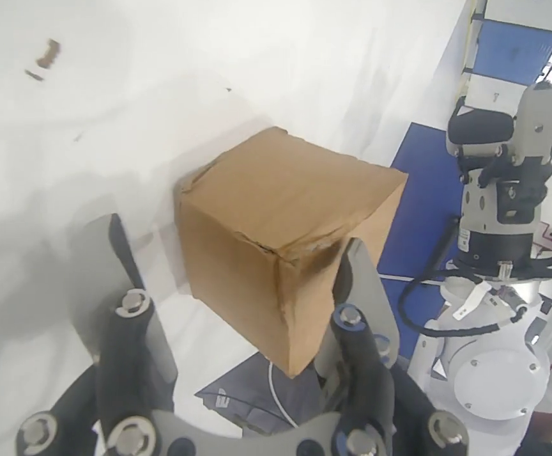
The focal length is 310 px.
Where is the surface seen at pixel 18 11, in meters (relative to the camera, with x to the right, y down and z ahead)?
(-0.063, -0.053, 0.067)

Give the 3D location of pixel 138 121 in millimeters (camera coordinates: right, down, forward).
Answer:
(-50, -39, 108)

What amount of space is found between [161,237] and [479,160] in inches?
12.05

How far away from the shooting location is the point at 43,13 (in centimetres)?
7.2

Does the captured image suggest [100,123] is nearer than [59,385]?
Yes

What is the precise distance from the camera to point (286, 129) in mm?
200

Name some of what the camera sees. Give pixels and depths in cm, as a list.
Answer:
- carton (285, 251): 11.5 cm
- small brown scrap (45, 57): 7.6 cm

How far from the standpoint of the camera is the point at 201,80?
0.125 m

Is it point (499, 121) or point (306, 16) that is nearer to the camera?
point (306, 16)

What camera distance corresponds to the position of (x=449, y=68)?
4125mm

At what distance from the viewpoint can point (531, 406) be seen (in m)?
0.265

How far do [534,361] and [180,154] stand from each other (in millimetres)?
322

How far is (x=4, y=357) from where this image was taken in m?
0.098

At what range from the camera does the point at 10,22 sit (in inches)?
2.63

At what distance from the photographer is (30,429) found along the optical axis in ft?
0.189

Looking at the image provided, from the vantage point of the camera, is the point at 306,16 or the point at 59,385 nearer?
the point at 59,385

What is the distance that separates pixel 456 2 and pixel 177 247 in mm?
531

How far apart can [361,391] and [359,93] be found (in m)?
0.267
